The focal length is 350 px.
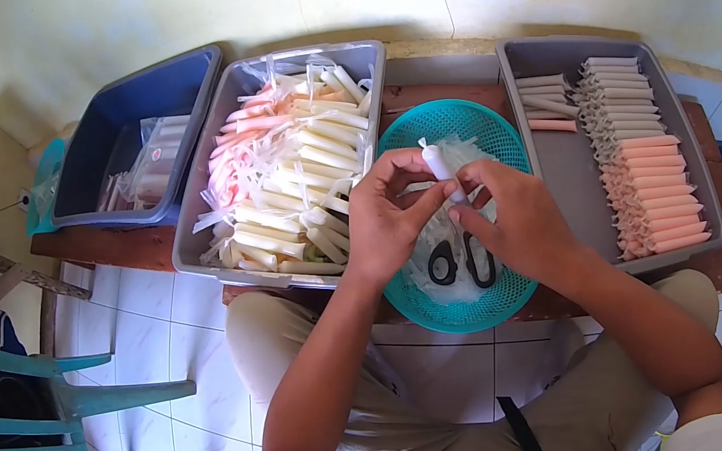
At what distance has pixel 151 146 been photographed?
57.6 cm

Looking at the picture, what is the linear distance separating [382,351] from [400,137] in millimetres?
499

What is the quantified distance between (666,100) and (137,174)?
37.35 inches

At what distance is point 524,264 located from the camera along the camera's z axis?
0.957 feet

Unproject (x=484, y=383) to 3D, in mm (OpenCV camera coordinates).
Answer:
(266, 360, 693)

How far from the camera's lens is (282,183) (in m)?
0.482

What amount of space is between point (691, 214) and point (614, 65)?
0.293 metres

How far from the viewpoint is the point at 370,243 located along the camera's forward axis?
322 mm

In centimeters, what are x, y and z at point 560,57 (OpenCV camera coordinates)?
(32.8, -29.0, 47.1)

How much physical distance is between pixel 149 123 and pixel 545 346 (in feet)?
3.196

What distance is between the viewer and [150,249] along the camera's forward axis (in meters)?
0.648

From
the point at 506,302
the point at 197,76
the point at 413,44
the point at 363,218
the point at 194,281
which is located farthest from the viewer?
the point at 194,281

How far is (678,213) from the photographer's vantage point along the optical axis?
1.154 feet

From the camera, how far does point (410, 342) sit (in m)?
0.759

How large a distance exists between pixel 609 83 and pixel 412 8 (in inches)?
14.41

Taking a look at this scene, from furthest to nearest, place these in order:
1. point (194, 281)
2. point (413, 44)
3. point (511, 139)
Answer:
point (194, 281)
point (413, 44)
point (511, 139)

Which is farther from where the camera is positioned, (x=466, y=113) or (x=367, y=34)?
(x=367, y=34)

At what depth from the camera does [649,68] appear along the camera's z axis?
403mm

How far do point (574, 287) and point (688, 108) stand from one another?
0.637 metres

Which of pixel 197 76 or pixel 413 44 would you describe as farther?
pixel 197 76

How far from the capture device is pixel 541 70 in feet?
1.626

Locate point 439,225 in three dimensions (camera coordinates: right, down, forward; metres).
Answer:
(0.112, 0.001, 0.491)
